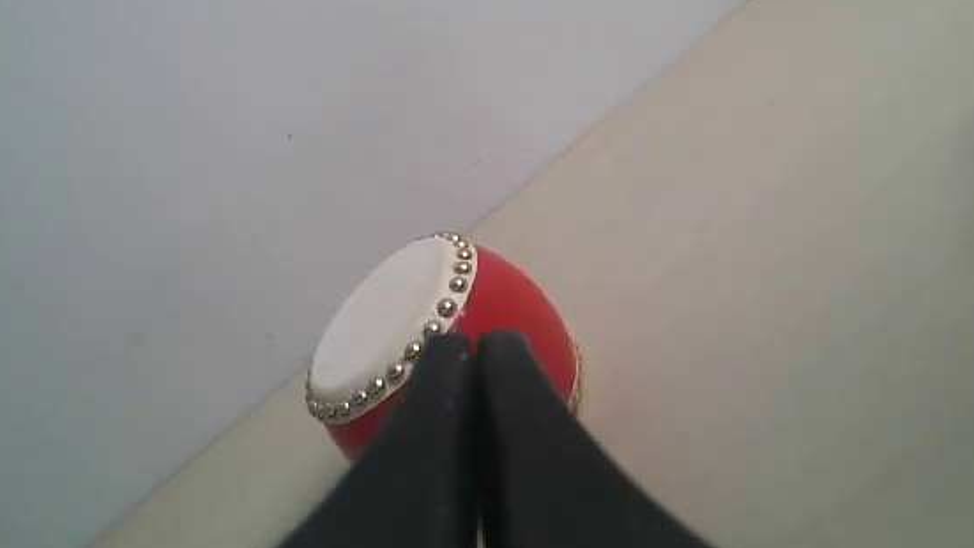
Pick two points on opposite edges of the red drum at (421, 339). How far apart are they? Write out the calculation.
Actual size ≈ 13.5 cm
Edge pixels: (311, 365), (554, 310)
Size in the image = √((554 - 311)² + (365 - 310)²) = 249 px
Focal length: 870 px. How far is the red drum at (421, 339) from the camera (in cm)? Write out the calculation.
Depth = focal length × actual size / size in the image = 870 × 13.5 / 249 = 47.2 cm
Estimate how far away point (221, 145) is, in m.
0.677
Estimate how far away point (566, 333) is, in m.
0.474
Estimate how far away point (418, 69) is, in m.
0.661
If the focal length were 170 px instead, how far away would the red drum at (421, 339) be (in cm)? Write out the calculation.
Depth = focal length × actual size / size in the image = 170 × 13.5 / 249 = 9.2 cm
